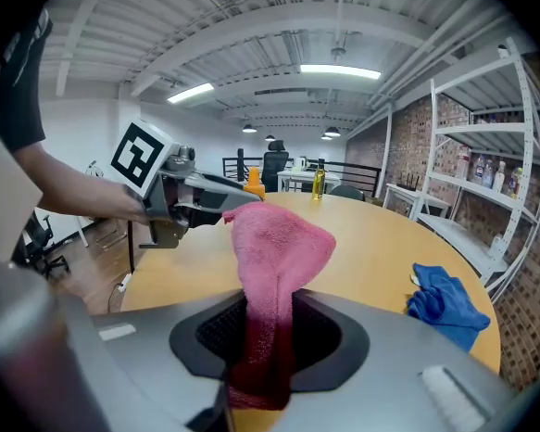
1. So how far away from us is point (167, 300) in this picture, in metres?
0.178 m
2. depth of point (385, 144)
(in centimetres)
241.1 cm
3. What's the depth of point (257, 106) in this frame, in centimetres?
436.8 cm
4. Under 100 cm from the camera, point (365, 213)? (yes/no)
yes
